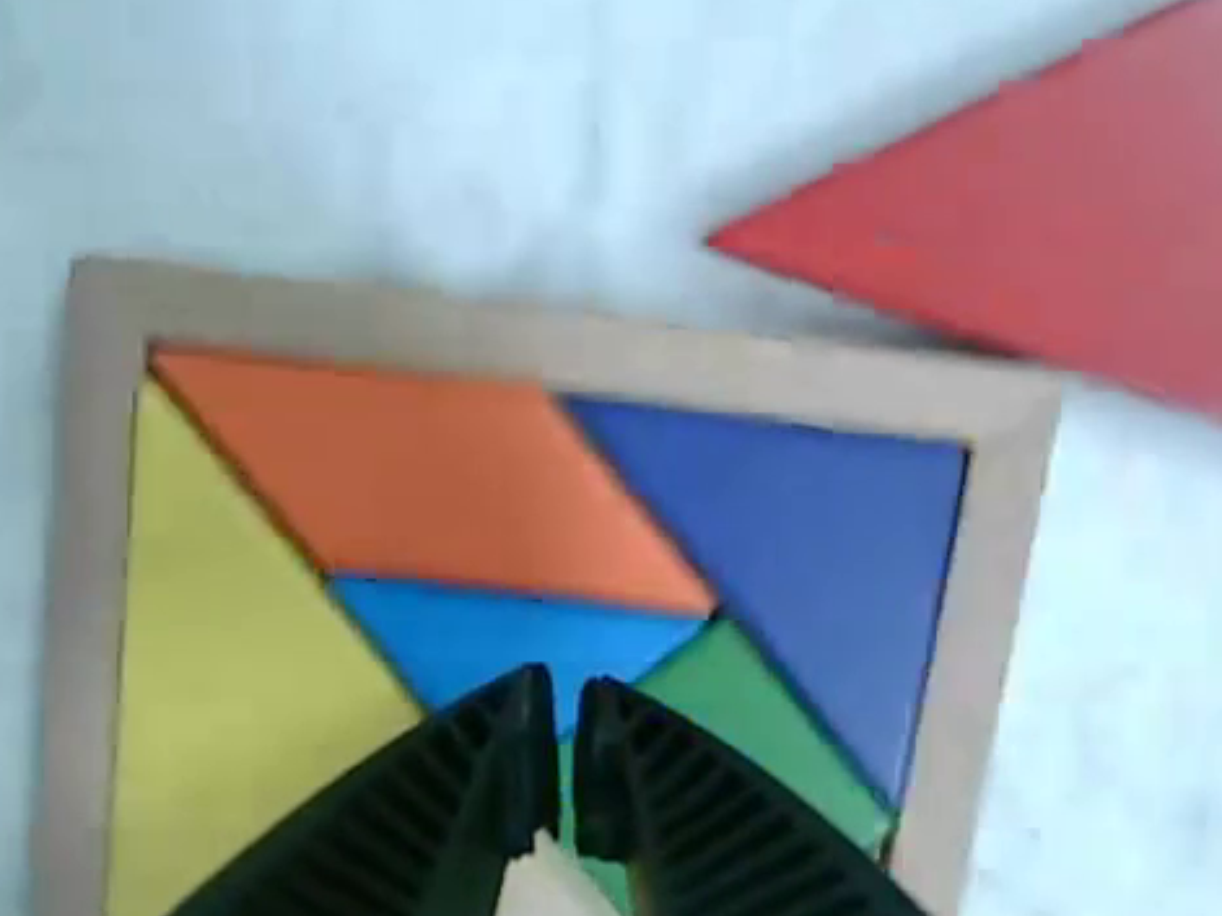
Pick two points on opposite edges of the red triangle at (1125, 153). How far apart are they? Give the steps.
Physical span ≈ 4.5 cm
Endpoints: (1059, 363), (1174, 3)
Span in pixels = √((1174 − 1059)² + (363 − 3)²) = 378 px
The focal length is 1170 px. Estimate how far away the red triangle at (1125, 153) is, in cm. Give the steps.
Distance from the camera = focal length × physical span / span in pixels = 1170 × 4.5 / 378 = 13.9 cm
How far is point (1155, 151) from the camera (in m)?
0.142
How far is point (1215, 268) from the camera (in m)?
0.143
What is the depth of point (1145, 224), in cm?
14.3
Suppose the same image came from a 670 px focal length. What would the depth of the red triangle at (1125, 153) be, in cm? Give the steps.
Distance from the camera = focal length × physical span / span in pixels = 670 × 4.5 / 378 = 8.0 cm
